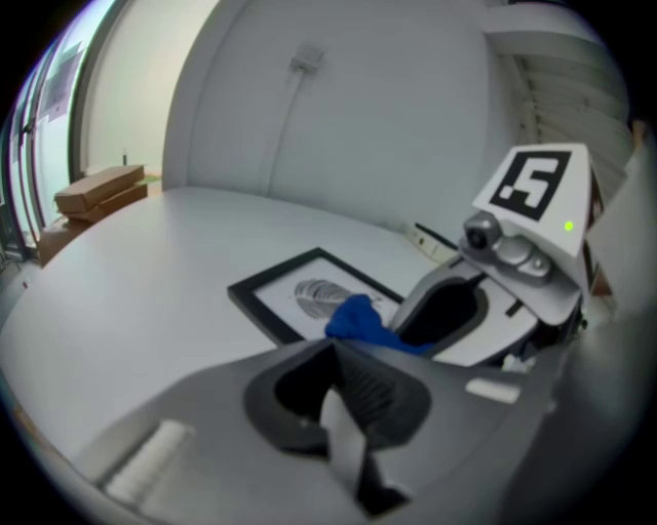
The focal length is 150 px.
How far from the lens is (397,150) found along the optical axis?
1.682ft

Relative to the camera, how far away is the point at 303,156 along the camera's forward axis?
18.02 inches

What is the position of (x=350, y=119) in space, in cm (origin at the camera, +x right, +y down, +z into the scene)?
(6.9, -49.3, 41.8)

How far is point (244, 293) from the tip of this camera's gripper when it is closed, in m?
0.09

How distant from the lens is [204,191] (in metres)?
0.36

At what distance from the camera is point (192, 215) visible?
0.23 m

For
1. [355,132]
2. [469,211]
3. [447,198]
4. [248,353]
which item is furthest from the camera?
[469,211]

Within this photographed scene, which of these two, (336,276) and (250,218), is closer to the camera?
(336,276)

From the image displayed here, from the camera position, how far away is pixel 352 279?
20.9cm

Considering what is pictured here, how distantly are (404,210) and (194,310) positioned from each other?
80.2cm

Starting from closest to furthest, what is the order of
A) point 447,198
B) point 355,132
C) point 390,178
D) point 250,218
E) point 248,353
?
point 248,353
point 250,218
point 355,132
point 390,178
point 447,198

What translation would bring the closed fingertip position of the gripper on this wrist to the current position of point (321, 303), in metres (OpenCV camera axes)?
(-0.017, -0.012, 0.045)

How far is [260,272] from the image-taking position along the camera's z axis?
0.17 meters

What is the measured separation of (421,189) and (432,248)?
0.36 m

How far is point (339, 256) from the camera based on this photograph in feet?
0.87

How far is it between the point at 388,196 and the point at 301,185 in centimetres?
37.2

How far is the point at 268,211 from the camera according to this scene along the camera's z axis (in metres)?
0.35

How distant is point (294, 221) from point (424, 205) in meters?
0.69

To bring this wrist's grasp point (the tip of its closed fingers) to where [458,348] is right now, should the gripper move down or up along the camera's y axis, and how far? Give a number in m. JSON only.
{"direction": "down", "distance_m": 0.064}

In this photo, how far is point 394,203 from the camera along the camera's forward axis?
0.65m

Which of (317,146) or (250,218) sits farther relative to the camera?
(317,146)

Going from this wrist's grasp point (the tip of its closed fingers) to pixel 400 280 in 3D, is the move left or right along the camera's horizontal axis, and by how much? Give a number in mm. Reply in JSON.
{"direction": "right", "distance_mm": 119}

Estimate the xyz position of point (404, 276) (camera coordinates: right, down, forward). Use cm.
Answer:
(14.6, 2.8, 28.7)

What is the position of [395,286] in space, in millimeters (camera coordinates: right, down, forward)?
(107, 40, 242)

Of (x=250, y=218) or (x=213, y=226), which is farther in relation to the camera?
(x=250, y=218)

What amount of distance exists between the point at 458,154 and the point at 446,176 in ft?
0.52

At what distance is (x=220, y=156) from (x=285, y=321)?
555mm
